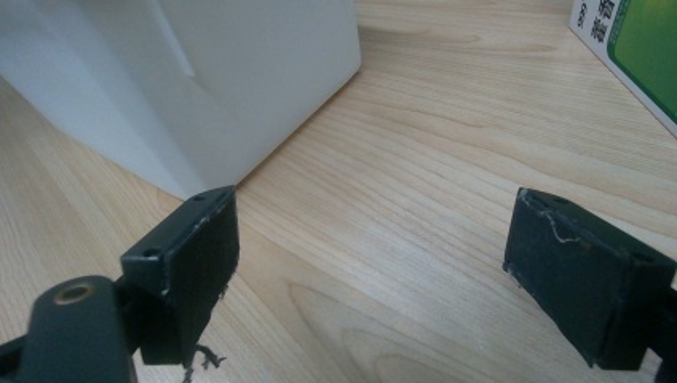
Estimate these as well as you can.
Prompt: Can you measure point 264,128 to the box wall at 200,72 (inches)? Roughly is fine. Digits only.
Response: 2

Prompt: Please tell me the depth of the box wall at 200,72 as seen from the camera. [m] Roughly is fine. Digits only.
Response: 0.15

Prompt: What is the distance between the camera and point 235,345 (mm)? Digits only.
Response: 131

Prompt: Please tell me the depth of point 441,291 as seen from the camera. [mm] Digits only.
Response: 129

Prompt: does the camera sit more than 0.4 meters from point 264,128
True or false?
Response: false

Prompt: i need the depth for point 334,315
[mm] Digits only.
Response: 131

